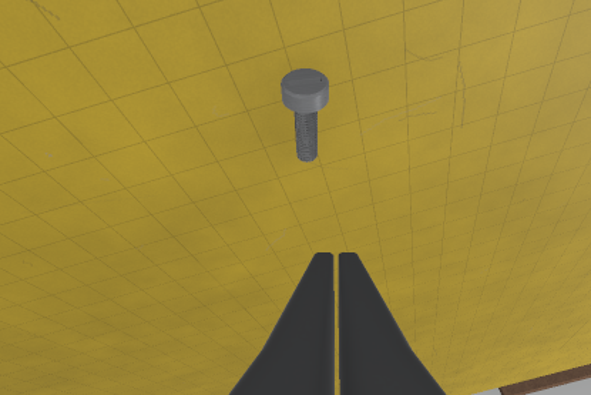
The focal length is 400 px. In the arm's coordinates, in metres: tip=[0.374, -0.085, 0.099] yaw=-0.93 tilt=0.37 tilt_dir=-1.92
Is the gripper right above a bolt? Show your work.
Bolt: pixel (305, 97)
Where the gripper would land: (291, 91)
Error right in the picture ≈ 0.002 m
Error up in the picture ≈ 0.008 m
Picture right, in the arm's axes = (cos(yaw), sin(yaw)) = (cos(-0.93), sin(-0.93)) = (0.598, -0.802)
Picture up, in the arm's axes = (-sin(yaw), cos(yaw)) = (0.802, 0.598)
Move = error right × picture right + error up × picture up = 0.002 × (0.598, -0.802) + 0.008 × (0.802, 0.598) = (0.008, 0.003) m
Goal = tip + move = (0.374, -0.085) + (0.008, 0.003) = (0.382, -0.082) m
Distance to move = √(0.008² + 0.003²) = 0.009 m
Lined up (within 0.02 m)? 0.009 < 0.02, so yes
